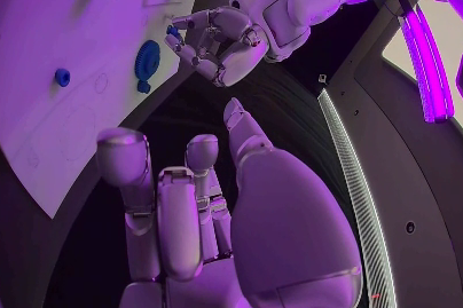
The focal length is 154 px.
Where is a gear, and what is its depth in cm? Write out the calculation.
Position in the image: (146, 62)
Opposite edges: (144, 81), (150, 40)
Span in pixels = √((150 − 144)² + (81 − 40)²) = 41 px
Actual span ≈ 6.0 cm
Depth = focal length × actual span ÷ span in pixels = 154 × 6.0 ÷ 41 = 22.5 cm
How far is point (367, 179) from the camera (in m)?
1.552
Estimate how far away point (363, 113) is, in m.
1.891
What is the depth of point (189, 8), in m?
0.264
